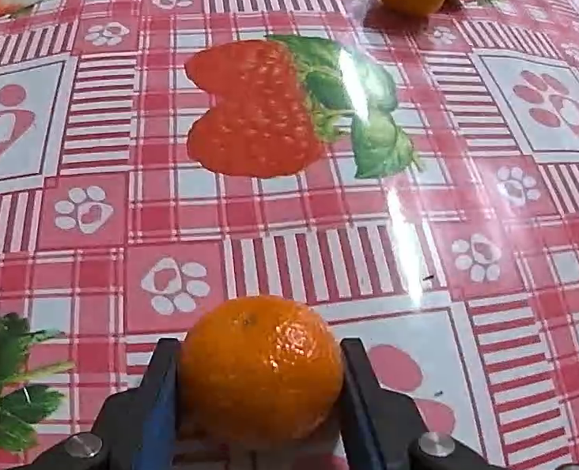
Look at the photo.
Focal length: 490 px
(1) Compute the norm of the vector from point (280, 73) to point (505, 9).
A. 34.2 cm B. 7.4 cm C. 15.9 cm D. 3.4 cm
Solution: C
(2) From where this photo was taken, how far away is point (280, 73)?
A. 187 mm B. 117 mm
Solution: A
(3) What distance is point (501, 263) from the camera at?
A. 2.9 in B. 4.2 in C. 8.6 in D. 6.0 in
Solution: D
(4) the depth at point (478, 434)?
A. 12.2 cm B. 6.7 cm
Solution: A
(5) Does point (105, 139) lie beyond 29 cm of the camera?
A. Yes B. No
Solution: B
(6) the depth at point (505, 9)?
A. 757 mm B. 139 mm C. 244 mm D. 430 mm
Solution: C
